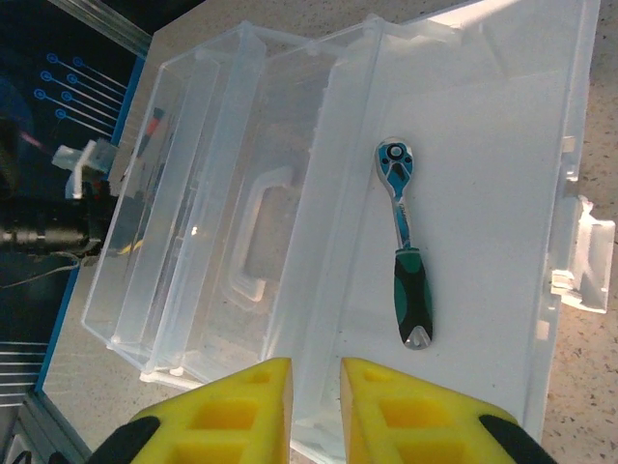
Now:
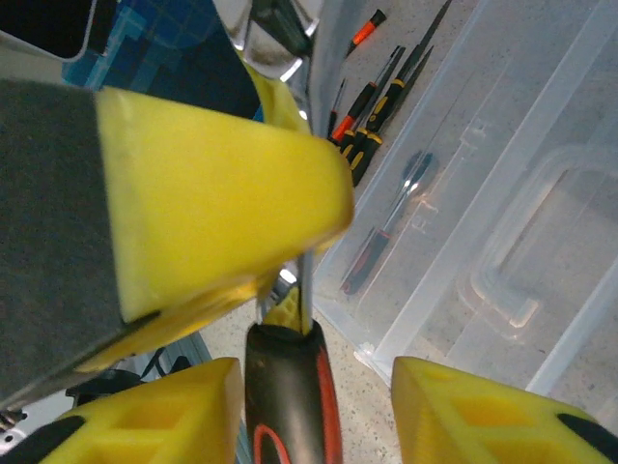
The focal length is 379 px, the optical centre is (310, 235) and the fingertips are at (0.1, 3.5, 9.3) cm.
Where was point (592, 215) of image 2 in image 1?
[283, 214]
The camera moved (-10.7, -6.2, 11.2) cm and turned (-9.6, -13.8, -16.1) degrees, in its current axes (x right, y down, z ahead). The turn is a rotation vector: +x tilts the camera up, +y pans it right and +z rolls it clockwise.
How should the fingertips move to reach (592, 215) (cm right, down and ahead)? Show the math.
Match in image 1: (283, 214)
Lens distortion: small
Without the rotation = (283, 214) rotated by (9.6, 13.8, 16.1) degrees = (391, 155)
Disparity in x = 391 - 592 = -201 px
Pixels from centre = 391 - 310 = 81 px
Depth = (focal length * move right - pixels from centre * move ahead) / disparity = (379 * (-10.7) - 81 * 11.2) / (-201) = (-4055.3 - 907.2) / (-201) = -4962.5 / (-201) = 24.7 cm
Right of the camera ~ 18.6 cm
Down from the camera ~ -1.4 cm
From the fingertips = (right, down, depth) - fingertips = (18.6, -1.4, 24.7) - (0.1, 3.5, 9.3) = (18.5, -4.9, 15.4) cm
Is that point where the fingertips would close? no
